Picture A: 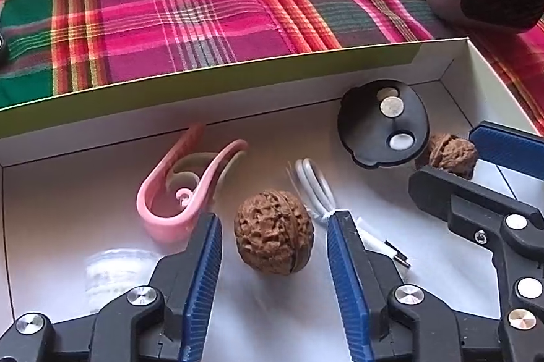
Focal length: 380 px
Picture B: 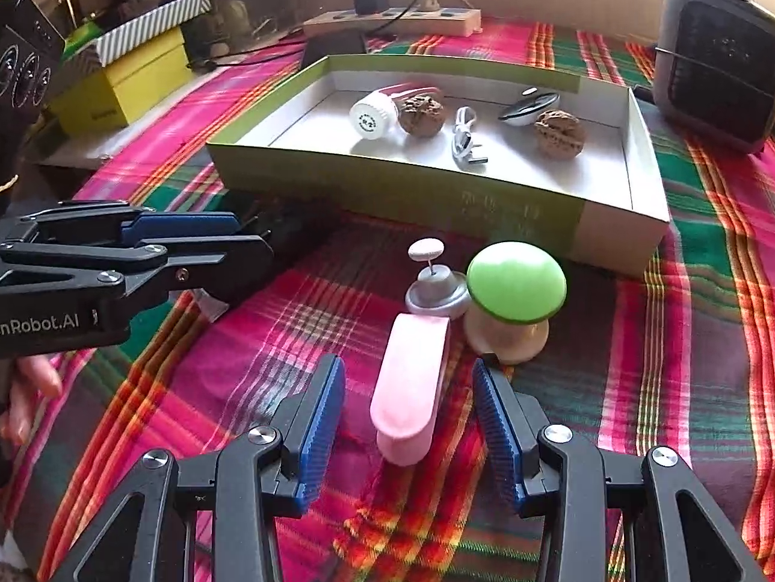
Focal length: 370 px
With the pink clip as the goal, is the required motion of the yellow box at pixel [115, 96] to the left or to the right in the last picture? right
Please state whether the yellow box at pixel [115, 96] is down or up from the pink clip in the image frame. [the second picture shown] up
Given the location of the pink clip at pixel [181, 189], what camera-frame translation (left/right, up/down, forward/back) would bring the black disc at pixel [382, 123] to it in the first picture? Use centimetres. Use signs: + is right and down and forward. (-8.1, 2.4, -2.5)
